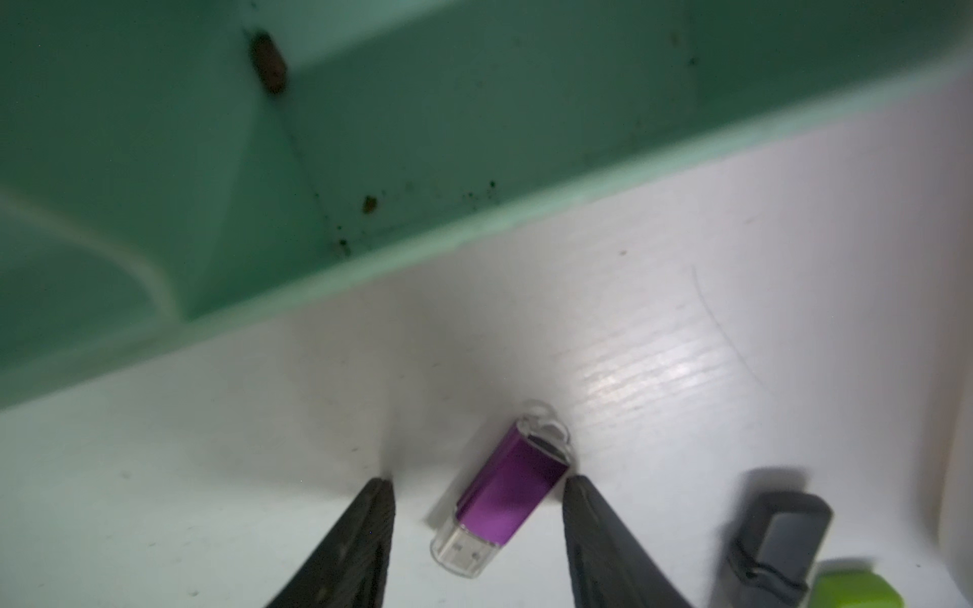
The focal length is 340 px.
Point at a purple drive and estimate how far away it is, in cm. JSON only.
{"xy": [528, 463], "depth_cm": 8.4}
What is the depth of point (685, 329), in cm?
7.8
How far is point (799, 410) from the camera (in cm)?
8.4
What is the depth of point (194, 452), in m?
0.094
